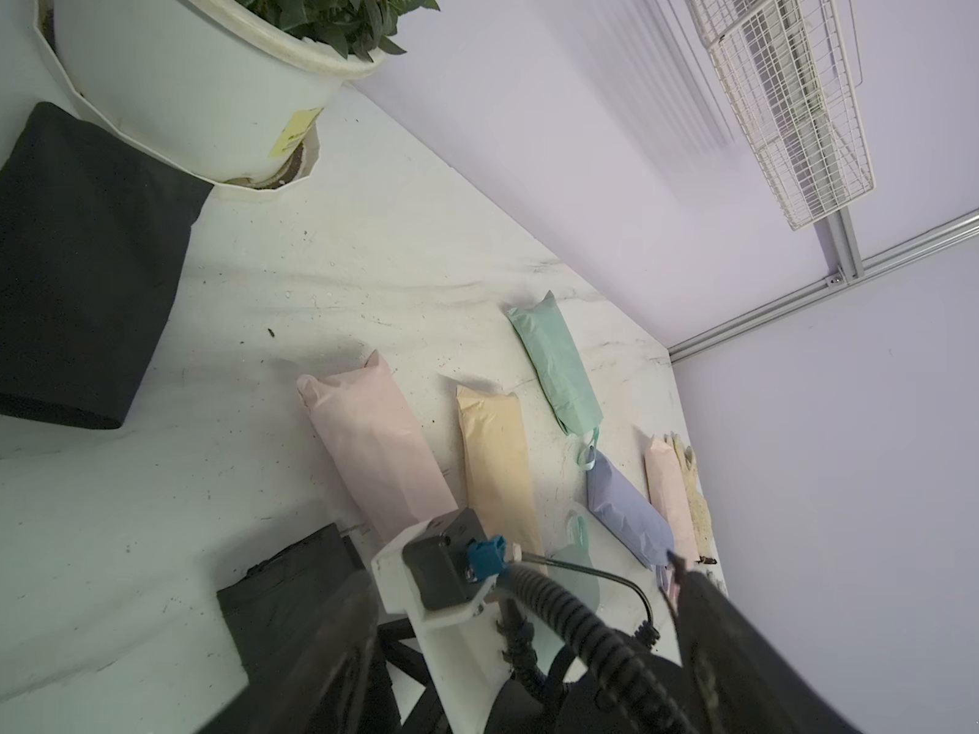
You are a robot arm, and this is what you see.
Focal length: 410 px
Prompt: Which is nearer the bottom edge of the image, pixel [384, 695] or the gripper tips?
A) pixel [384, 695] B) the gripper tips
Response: A

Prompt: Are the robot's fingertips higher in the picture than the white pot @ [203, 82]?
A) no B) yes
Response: A

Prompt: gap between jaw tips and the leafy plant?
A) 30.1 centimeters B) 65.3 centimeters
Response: A

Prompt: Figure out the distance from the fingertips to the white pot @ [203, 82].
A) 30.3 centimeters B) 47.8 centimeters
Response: A

